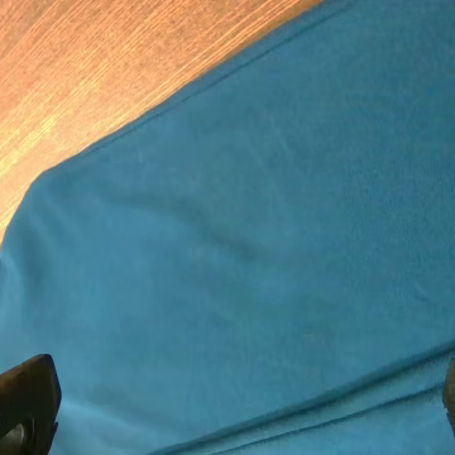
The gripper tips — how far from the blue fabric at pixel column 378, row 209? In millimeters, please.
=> 157
